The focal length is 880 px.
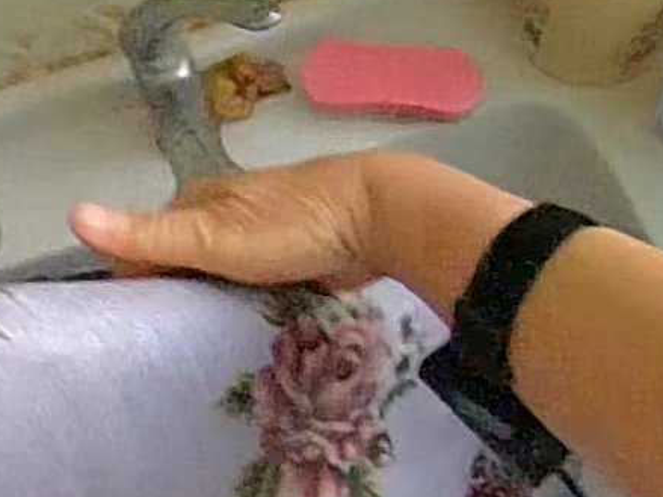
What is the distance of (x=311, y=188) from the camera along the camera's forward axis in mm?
332

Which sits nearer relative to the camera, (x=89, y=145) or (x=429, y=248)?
(x=429, y=248)

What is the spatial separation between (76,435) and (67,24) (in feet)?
1.44

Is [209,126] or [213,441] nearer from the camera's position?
[213,441]

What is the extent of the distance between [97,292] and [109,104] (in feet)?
1.31

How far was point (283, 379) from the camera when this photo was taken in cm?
35.9

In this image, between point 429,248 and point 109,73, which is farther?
point 109,73

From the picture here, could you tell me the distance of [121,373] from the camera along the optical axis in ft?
0.96

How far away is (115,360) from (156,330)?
0.068 ft

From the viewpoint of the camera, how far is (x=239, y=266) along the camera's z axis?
0.33m

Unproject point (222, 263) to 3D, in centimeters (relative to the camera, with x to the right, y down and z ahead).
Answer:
(-4.1, 0.6, 33.2)

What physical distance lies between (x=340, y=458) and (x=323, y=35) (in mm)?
367

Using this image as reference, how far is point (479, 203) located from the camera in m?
0.31

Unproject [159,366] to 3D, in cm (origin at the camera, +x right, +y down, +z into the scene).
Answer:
(-6.0, 4.1, 30.6)

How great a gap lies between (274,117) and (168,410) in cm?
39.1

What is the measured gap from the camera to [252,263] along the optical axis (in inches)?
13.05

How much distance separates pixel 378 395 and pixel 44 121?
37.3 cm

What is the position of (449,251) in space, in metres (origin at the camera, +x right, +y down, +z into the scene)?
(0.042, 0.001, 0.311)

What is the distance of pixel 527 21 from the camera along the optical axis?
2.130 feet

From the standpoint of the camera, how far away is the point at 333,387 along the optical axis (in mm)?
393

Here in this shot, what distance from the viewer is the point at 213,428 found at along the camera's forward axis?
33.4 centimetres
